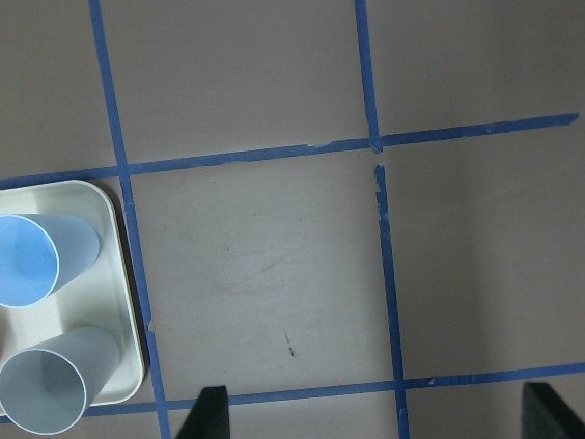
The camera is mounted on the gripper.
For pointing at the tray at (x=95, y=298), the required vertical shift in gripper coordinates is down.
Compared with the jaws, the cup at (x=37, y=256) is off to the left.
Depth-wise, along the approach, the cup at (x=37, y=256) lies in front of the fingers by 28.8 cm.
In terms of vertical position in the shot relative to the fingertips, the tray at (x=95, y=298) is further up.
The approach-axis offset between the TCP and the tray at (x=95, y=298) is 30.2 cm.
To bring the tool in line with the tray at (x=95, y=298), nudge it left.
